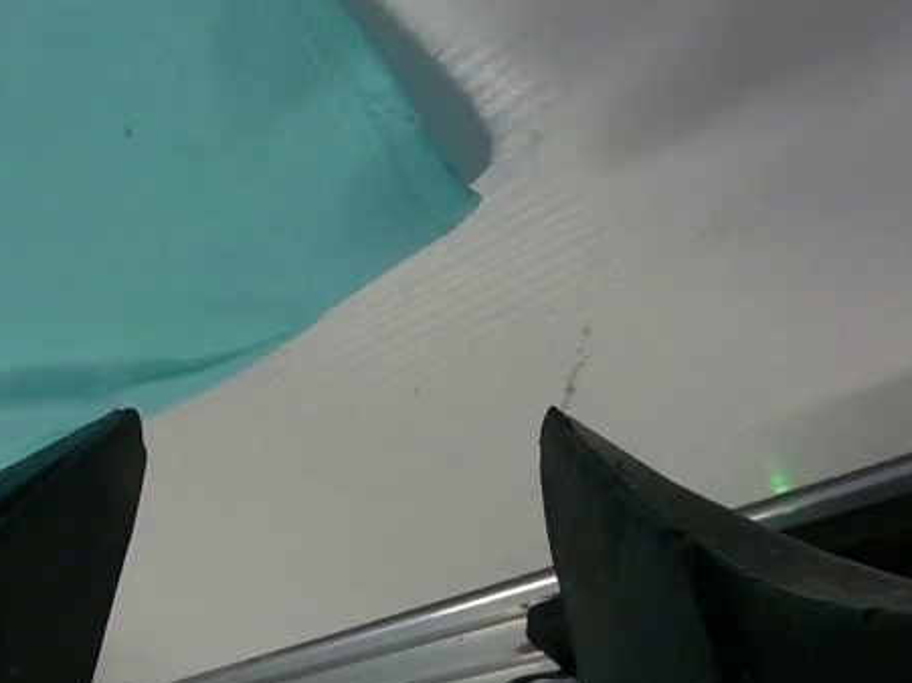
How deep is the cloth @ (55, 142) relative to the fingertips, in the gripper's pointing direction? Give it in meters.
0.089 metres
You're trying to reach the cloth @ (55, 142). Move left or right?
left
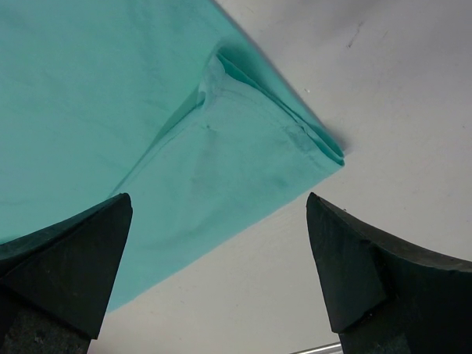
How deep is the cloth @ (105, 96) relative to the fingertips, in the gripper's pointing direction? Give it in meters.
0.119 metres
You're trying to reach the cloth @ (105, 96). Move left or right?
left
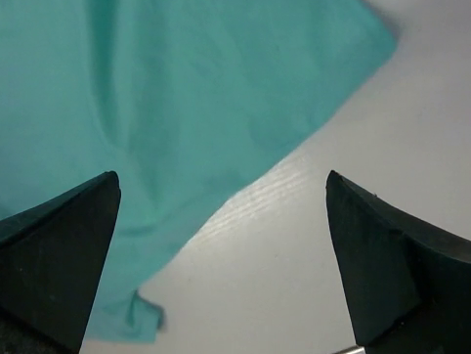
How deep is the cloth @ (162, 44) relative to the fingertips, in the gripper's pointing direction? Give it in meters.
0.192 metres
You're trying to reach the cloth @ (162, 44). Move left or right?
left
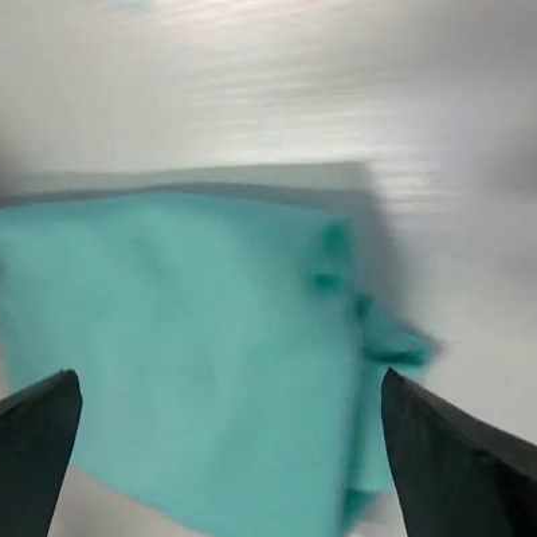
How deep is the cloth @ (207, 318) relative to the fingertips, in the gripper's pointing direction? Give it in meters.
0.069 metres
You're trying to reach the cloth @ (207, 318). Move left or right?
left
